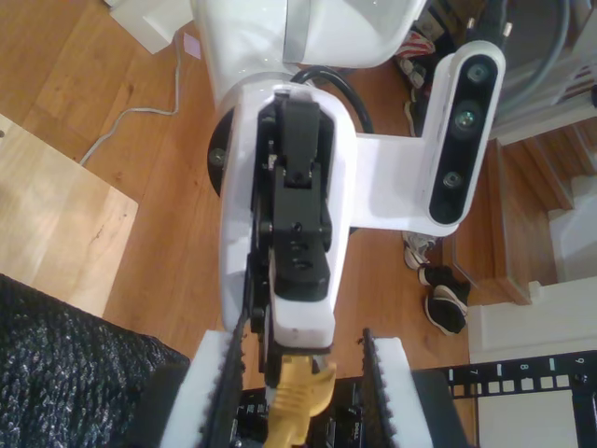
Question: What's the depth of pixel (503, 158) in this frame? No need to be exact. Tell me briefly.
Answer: 3.4 metres.

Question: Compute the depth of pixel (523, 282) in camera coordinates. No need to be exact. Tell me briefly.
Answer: It's 3.1 metres away.

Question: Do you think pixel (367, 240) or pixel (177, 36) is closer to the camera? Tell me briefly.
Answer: It looks like pixel (177, 36) is nearer.

